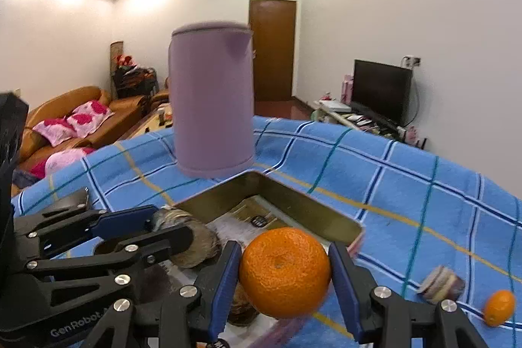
The pink kettle has a depth from the camera of 0.255 metres.
The large orange at 285,268 is roughly 0.043 metres across.
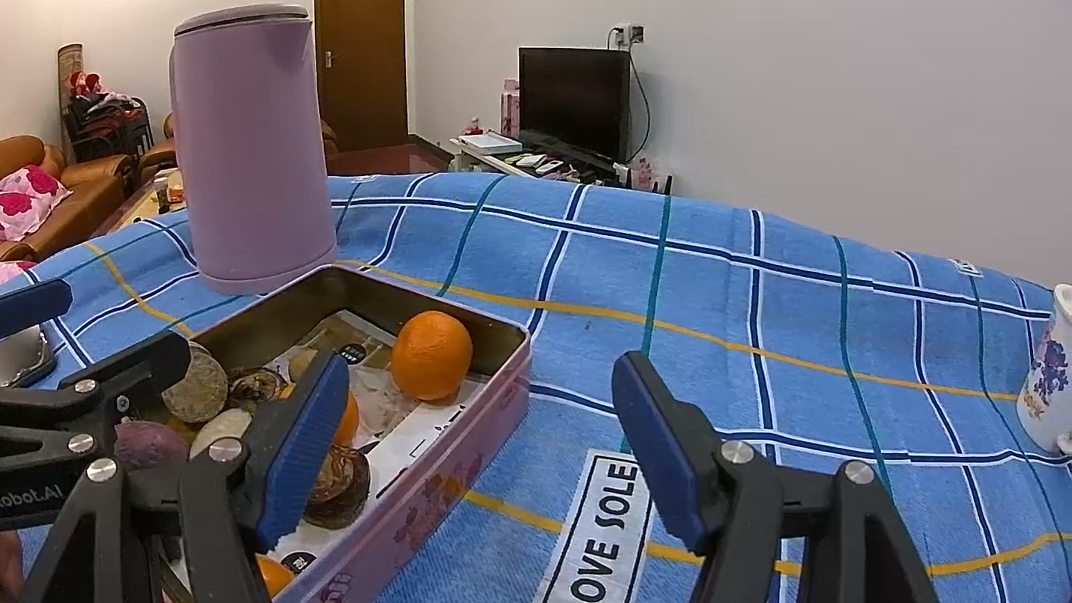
The cloth at 824,350 has a depth from the camera of 0.247 metres.
The orange at 433,350 is roughly 0.039 metres across.
